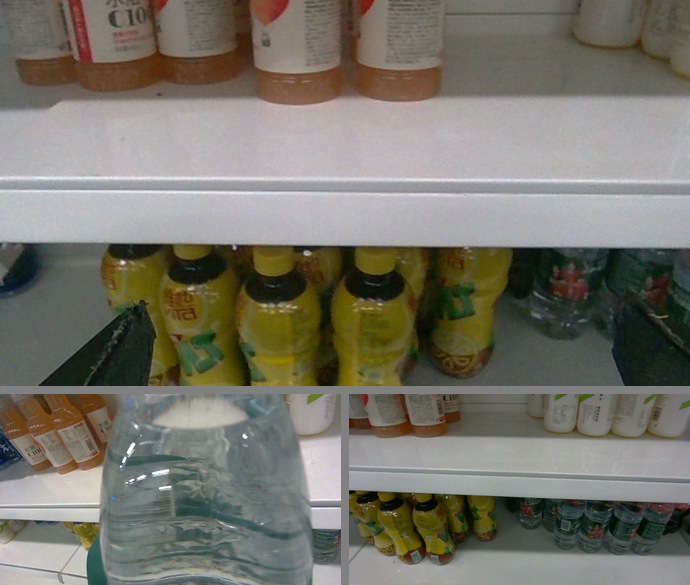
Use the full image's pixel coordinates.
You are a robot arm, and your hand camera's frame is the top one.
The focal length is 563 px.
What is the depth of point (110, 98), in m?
0.408
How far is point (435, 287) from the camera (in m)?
0.523
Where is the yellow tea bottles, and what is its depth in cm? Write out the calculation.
Pixel: (276, 343)
Opposite edges: (241, 349), (319, 347)
Span in the image = √((319 - 241)² + (349 - 347)²) = 78 px
Actual span ≈ 6.1 cm
Depth = focal length · actual span / span in the image = 563 · 6.1 / 78 = 44.0 cm
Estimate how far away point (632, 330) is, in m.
0.095
